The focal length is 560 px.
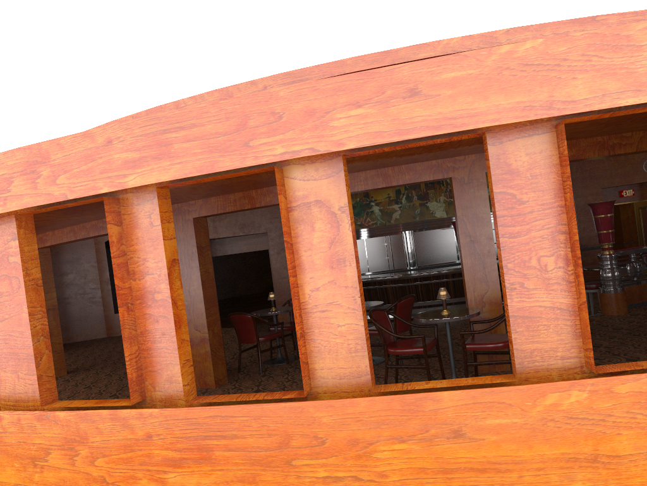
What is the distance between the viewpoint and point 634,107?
325 centimetres

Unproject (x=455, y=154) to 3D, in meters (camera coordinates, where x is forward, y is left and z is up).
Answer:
(5.54, -1.30, 0.96)

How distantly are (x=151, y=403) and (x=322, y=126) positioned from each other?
2.28 metres

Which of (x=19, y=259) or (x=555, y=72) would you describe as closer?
(x=555, y=72)

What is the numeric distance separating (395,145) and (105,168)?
75.7 inches

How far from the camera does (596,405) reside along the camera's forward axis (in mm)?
3109

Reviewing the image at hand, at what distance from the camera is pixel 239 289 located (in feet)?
91.0

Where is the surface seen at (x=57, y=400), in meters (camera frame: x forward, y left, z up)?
(4.29, 2.03, -1.15)

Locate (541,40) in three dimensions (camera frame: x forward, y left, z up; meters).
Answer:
(3.09, -1.20, 1.16)

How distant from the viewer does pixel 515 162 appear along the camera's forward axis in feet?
10.9

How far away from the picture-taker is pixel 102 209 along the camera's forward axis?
6.28 meters

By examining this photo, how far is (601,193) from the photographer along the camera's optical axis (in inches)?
589

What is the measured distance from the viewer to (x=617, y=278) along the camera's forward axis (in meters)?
7.95

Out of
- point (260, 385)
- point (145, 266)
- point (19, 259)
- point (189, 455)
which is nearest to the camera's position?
point (189, 455)

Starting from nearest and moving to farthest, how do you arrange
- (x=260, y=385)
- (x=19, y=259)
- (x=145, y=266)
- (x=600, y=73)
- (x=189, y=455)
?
(x=600, y=73)
(x=189, y=455)
(x=145, y=266)
(x=19, y=259)
(x=260, y=385)

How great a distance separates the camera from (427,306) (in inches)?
492

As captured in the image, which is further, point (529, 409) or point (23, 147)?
point (23, 147)

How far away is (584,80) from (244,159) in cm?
199

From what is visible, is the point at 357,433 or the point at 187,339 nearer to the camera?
the point at 357,433

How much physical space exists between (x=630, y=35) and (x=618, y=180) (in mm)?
13264

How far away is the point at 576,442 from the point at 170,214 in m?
2.87

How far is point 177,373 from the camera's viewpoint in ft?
12.8

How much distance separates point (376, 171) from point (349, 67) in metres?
1.18
